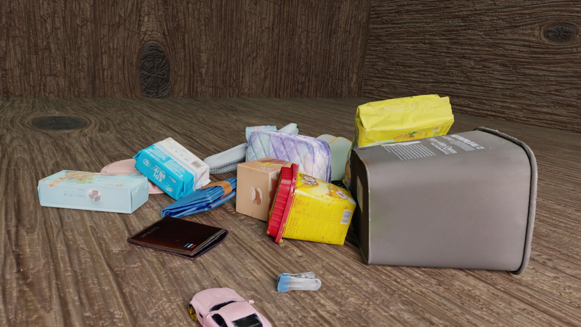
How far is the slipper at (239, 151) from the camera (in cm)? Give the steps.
Edges: (210, 173), (294, 123)
Physical size across the view: about 23.5 cm
Size in pixels = sqrt((294 - 210)^2 + (173 - 123)^2) = 98 px
Focal length: about 420 px
Distance from the camera = focal length * physical size / size in pixels = 420 * 23.5 / 98 = 100.7 cm
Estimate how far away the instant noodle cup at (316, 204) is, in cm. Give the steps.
Edges: (270, 205), (355, 205)
Physical size across the view: about 13.8 cm
Size in pixels = 355 - 270 = 85 px
Distance from the camera = focal length * physical size / size in pixels = 420 * 13.8 / 85 = 68.2 cm
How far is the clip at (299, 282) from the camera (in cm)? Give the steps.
Edges: (277, 283), (321, 281)
Physical size across the view: about 5.6 cm
Size in pixels = sqrt((321 - 277)^2 + (283 - 281)^2) = 44 px
Distance from the camera = focal length * physical size / size in pixels = 420 * 5.6 / 44 = 53.5 cm
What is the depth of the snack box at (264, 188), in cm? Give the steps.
Edges: (266, 157), (266, 221)
Physical size across the view: about 11.9 cm
Size in pixels = 221 - 157 = 64 px
Distance from the camera = focal length * physical size / size in pixels = 420 * 11.9 / 64 = 78.1 cm
